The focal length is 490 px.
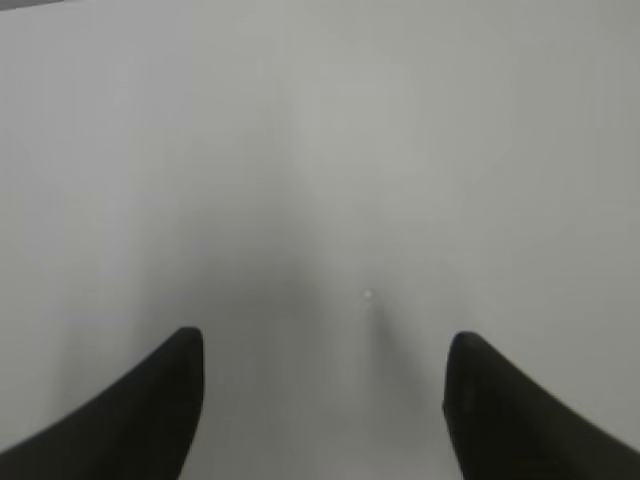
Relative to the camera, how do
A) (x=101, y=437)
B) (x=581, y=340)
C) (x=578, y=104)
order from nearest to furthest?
(x=101, y=437) < (x=581, y=340) < (x=578, y=104)

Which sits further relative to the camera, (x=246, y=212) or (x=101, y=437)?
(x=246, y=212)

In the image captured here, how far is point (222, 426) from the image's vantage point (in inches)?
7.74

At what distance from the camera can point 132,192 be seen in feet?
0.812

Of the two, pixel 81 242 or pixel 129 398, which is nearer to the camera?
pixel 129 398

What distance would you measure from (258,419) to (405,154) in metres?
0.144

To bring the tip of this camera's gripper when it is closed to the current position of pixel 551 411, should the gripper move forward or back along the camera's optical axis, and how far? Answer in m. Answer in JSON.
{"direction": "back", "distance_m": 0.036}

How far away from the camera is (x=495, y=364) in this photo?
0.327ft

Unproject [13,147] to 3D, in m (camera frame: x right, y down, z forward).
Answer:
(-0.162, -0.040, 0.263)

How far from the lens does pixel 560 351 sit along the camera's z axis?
0.672ft

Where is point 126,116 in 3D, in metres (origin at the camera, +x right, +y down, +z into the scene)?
(-0.106, -0.059, 0.270)

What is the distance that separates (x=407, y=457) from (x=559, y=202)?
0.449 feet

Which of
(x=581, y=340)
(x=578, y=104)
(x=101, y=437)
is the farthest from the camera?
(x=578, y=104)

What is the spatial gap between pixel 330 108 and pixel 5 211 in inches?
6.78

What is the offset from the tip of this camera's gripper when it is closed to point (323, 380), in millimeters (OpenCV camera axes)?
(-1, 29, 83)

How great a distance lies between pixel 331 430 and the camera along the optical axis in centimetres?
19.4

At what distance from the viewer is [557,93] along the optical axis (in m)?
0.267

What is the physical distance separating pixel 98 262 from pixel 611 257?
23.4cm

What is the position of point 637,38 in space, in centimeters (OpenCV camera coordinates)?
(18.2, -10.6, 28.3)

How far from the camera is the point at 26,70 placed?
289 mm

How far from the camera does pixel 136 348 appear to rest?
0.695 ft

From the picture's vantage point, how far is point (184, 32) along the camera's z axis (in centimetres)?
29.9

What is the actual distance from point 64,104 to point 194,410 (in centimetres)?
22.7

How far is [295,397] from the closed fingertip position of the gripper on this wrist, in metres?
0.089

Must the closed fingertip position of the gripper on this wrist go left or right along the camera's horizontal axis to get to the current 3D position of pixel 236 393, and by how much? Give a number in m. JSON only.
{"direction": "left", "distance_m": 0.037}

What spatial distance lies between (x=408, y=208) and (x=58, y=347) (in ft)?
0.552
